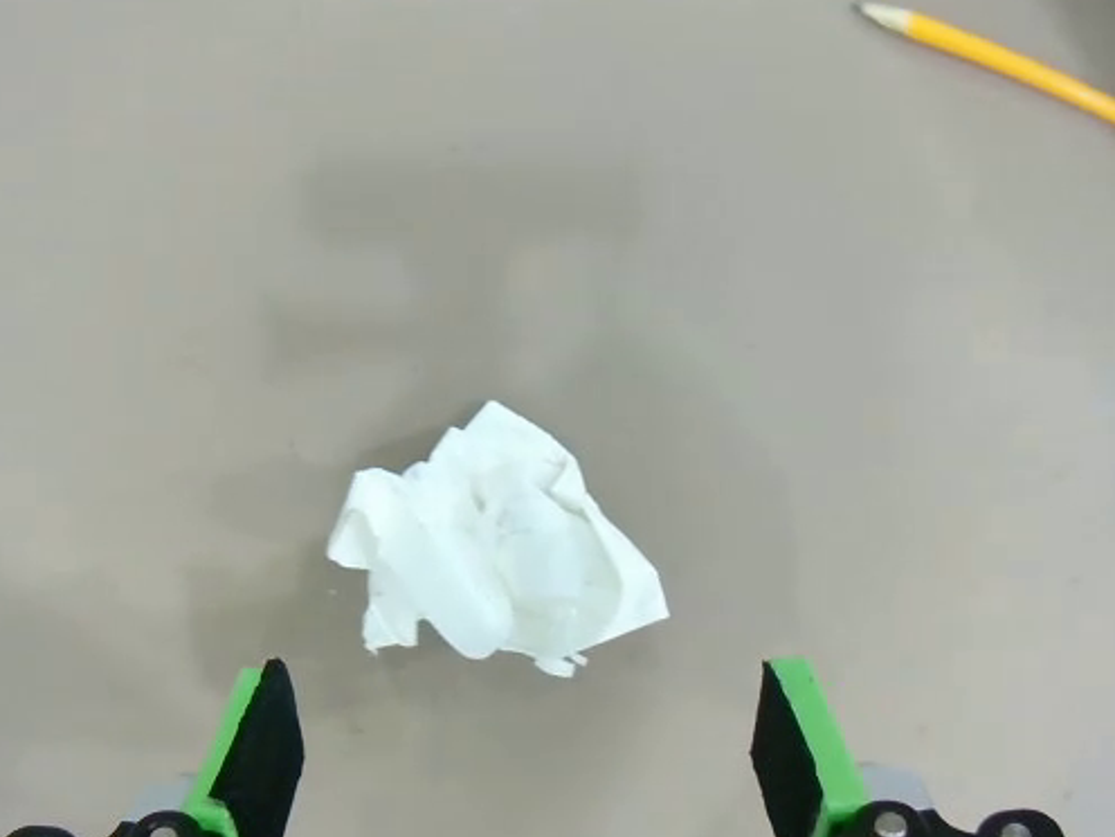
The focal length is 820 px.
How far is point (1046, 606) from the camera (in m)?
0.222
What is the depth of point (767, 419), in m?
0.201
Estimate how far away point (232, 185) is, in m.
0.178
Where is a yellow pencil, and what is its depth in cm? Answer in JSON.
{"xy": [907, 23], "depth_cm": 18.5}
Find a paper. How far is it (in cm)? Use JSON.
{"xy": [486, 545], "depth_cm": 17.3}
